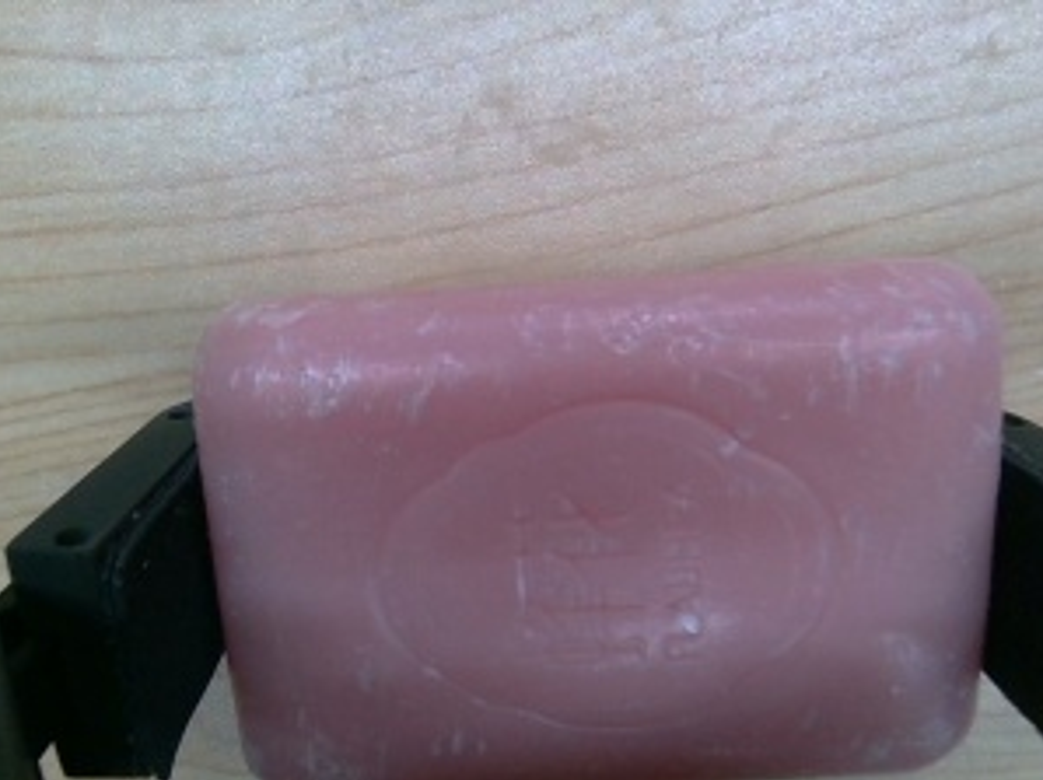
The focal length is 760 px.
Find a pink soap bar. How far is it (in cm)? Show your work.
Pixel: (600, 505)
Endpoints: (219, 557), (991, 508)
Span in the image = √((991 − 219)² + (557 − 508)²) = 774 px
Real span ≈ 7.4 cm
Distance = focal length × real span ÷ span in the image = 760 × 7.4 ÷ 774 = 7.3 cm
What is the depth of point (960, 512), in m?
0.071
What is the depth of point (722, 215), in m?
0.092
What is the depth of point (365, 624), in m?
0.072
